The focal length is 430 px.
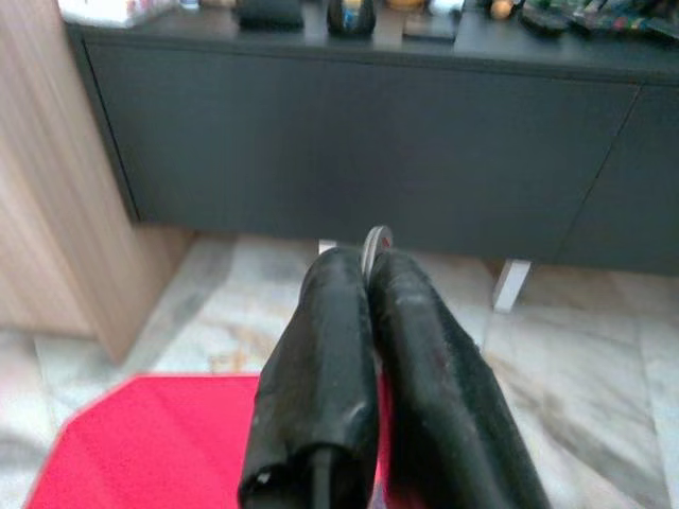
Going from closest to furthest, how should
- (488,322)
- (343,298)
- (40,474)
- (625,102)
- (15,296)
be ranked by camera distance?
(343,298) < (40,474) < (625,102) < (15,296) < (488,322)

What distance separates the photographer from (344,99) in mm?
605

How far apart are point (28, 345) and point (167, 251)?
1.029 ft

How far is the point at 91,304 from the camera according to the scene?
2.310ft

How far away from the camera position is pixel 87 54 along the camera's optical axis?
1.951ft

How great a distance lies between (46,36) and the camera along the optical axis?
0.560 metres

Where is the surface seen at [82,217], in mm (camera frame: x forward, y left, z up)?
(660, 403, 51)

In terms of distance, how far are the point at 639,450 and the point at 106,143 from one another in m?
1.041

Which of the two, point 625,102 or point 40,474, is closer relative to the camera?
point 40,474

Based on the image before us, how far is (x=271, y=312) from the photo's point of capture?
92.5 centimetres

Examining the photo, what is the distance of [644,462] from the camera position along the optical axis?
0.721 metres

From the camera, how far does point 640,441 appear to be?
74.9cm

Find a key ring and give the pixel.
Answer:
[373, 240]

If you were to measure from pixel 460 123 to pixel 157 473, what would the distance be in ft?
1.829

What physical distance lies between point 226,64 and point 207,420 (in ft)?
1.594

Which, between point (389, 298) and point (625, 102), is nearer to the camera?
point (389, 298)

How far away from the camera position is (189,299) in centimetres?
94.3

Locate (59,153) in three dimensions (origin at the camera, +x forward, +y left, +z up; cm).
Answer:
(60.2, 39.9, 13.9)
